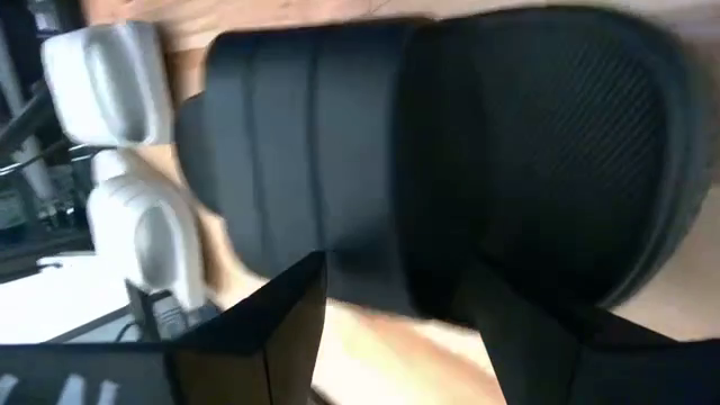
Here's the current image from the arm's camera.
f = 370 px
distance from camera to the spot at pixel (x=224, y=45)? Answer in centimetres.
11.5
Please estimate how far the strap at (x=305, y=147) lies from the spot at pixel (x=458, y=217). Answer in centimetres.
4.7
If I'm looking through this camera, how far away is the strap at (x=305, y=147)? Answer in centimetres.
10.2
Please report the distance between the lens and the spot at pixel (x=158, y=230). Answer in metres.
0.328
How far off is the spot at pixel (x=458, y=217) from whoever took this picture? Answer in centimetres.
10.5
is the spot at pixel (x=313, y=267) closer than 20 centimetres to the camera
Yes
